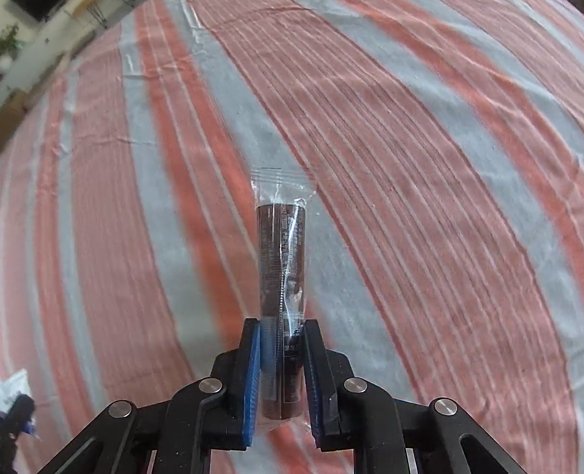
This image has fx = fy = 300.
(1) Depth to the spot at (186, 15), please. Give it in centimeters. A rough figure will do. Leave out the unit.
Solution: 26
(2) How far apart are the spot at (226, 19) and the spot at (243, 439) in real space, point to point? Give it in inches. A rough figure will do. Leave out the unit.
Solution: 13
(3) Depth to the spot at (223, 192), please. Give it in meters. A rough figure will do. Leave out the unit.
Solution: 0.17
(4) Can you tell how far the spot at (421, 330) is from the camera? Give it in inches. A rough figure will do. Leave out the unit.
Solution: 5
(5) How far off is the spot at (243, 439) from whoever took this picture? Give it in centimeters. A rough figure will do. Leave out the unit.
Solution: 6
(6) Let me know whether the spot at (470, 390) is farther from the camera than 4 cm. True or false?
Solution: true
